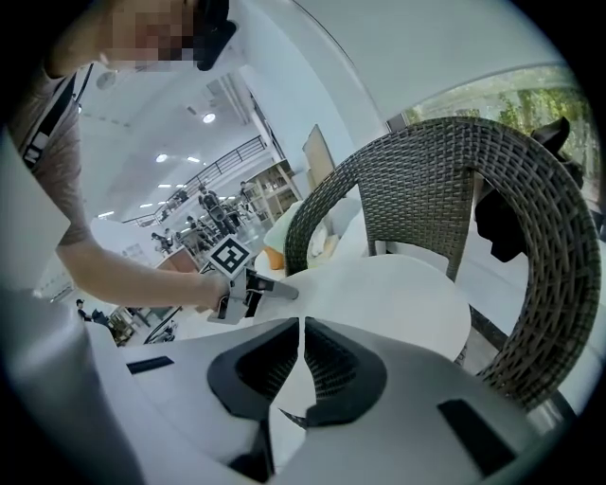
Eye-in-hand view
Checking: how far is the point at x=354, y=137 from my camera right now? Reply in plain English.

Measured from the camera, the point at x=354, y=137 is 0.534 m away.

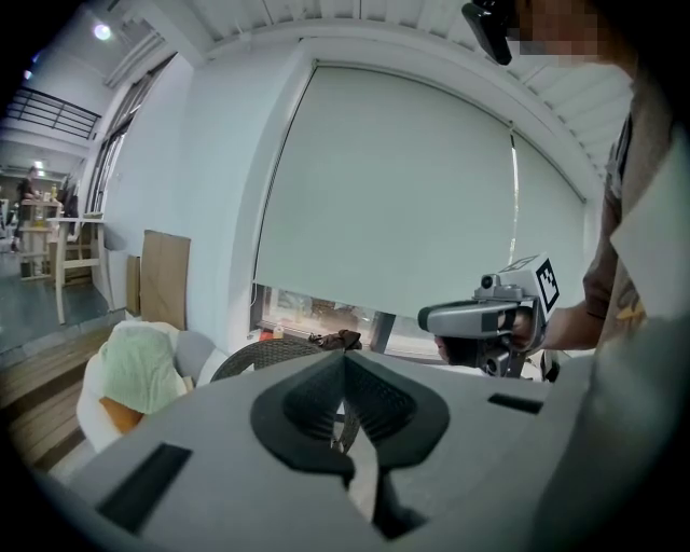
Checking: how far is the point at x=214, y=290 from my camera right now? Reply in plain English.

Measured from the camera, the point at x=214, y=290 is 0.623 m away.

